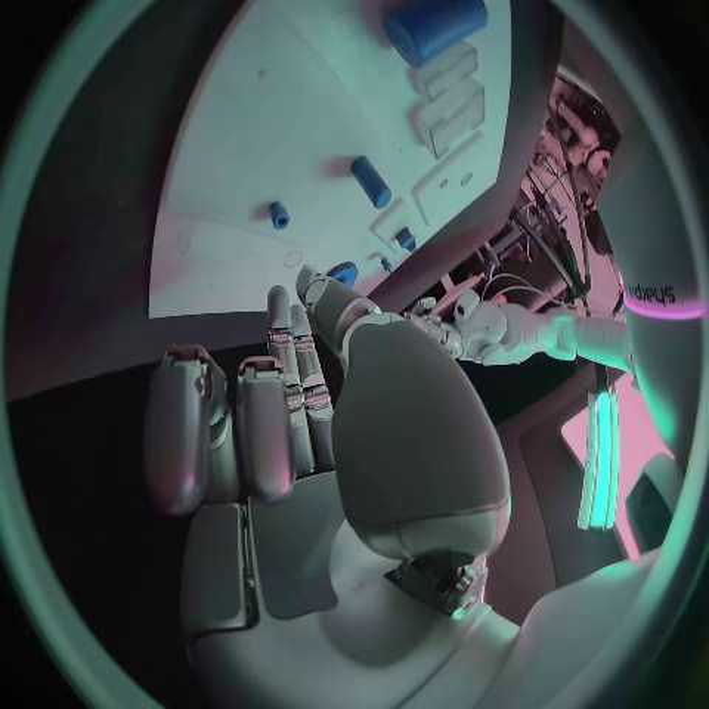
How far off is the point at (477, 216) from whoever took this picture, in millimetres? The depth is 368 mm.
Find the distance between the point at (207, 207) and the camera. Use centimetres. I'd say 10.7 cm.
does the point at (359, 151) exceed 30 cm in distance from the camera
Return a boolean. false
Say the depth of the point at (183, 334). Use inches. Its depth is about 7.1 in.
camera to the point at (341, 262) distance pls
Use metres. The point at (341, 262) sits about 0.276 m away.
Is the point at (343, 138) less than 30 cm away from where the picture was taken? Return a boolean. true
